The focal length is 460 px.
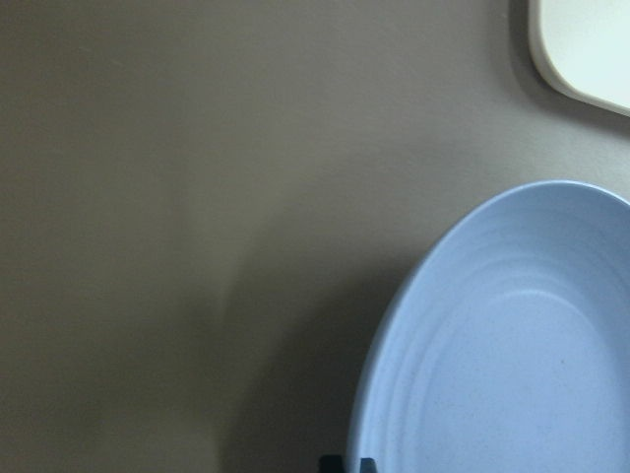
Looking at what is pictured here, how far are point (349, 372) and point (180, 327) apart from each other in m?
0.074

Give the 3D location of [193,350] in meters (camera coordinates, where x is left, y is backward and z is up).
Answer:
(0.046, -0.173, -0.042)

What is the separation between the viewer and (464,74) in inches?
9.51

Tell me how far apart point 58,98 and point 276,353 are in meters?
0.125

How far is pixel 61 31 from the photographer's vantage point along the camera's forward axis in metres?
0.165

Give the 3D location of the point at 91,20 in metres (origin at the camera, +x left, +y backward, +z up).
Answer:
(0.083, -0.169, 0.081)

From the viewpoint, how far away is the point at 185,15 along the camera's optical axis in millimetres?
183

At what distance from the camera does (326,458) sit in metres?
0.145

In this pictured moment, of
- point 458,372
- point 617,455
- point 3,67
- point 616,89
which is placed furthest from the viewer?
point 616,89

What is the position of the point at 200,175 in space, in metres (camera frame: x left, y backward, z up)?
(0.046, -0.182, 0.025)

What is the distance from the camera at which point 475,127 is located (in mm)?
241

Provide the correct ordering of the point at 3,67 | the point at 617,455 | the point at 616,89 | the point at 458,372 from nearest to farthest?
the point at 3,67 < the point at 458,372 < the point at 617,455 < the point at 616,89

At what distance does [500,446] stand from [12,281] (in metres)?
0.201

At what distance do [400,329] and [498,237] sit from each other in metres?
0.059

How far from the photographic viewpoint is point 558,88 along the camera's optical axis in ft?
0.862

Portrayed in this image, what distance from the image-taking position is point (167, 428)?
167mm

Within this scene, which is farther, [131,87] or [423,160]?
[423,160]

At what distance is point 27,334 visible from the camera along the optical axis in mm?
152

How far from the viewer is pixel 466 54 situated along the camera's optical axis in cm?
24.4

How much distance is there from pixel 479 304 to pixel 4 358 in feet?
0.594

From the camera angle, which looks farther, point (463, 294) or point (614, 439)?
point (614, 439)
